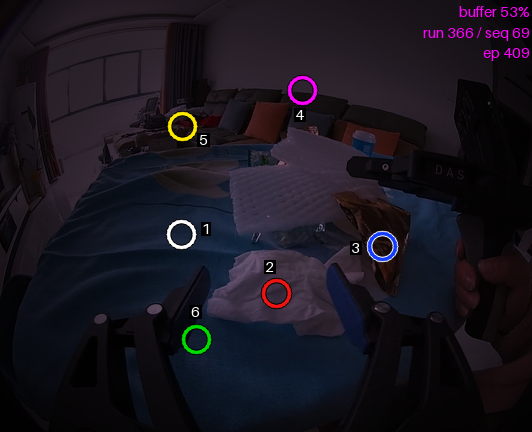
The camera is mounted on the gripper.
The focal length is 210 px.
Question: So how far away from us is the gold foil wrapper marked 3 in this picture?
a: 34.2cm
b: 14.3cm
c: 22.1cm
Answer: b

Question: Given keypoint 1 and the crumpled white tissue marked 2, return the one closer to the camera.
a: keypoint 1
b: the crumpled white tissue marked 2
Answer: b

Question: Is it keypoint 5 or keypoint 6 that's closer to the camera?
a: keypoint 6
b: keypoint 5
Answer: a

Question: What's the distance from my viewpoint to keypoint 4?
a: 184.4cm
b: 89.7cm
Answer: a

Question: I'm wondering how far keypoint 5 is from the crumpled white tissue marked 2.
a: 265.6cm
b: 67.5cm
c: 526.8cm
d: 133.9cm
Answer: a

